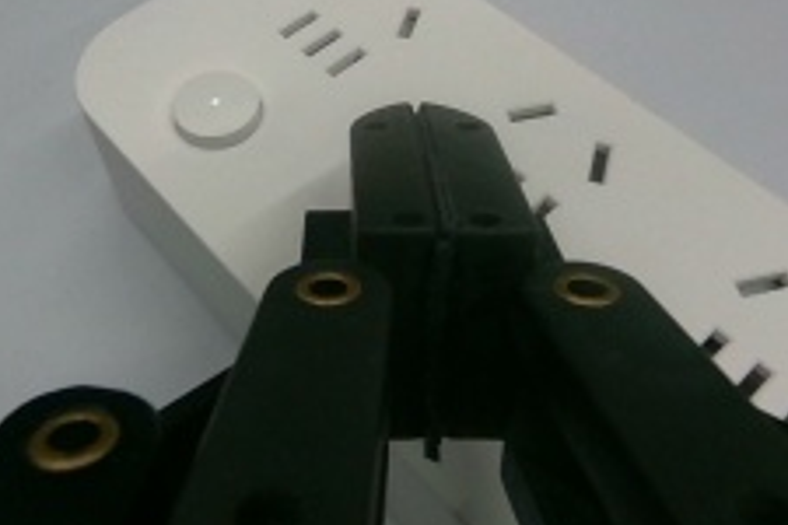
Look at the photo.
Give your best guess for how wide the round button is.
about 1.4 centimeters
